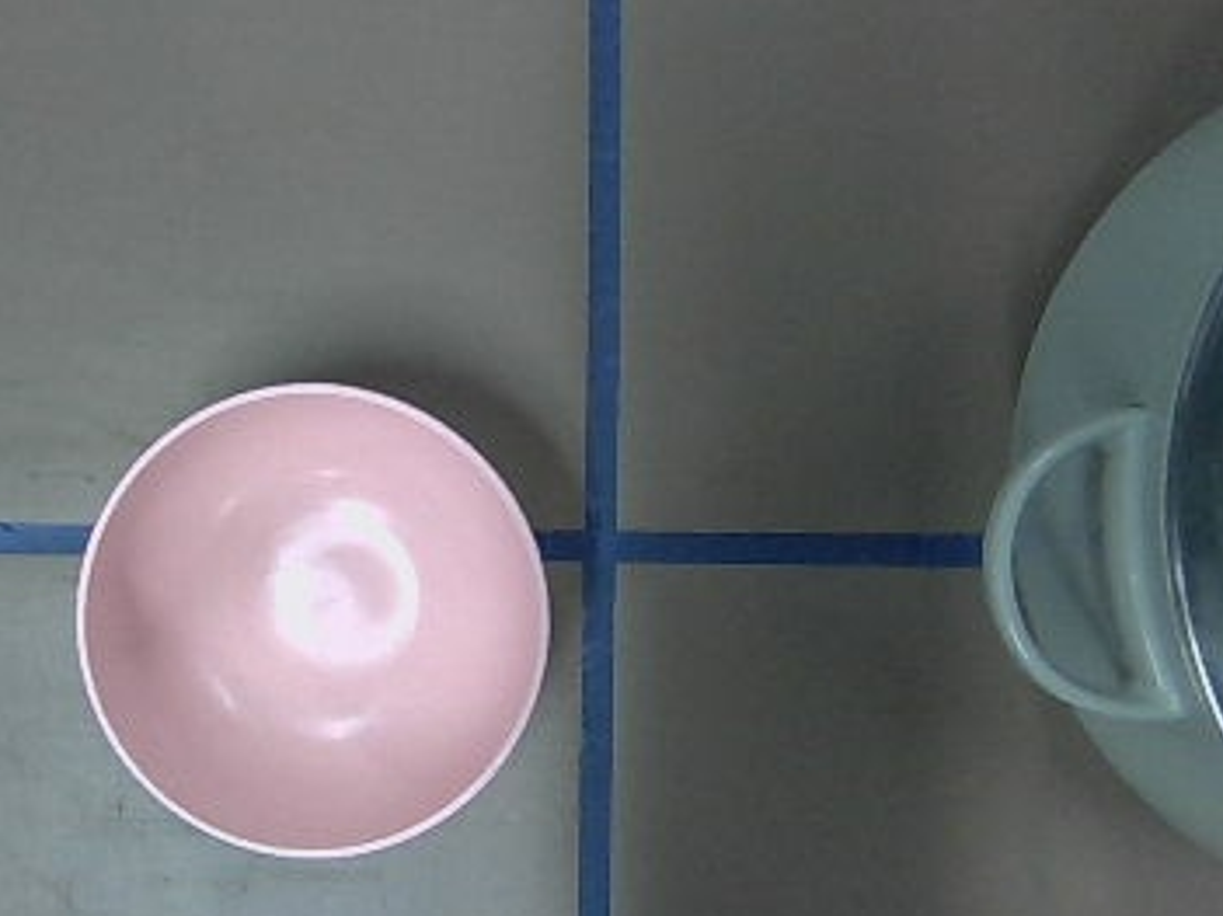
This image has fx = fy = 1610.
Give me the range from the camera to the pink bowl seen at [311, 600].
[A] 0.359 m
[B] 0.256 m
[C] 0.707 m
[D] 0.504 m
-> D
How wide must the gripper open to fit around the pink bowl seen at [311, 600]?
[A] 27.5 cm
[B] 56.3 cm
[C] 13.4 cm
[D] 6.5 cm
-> C
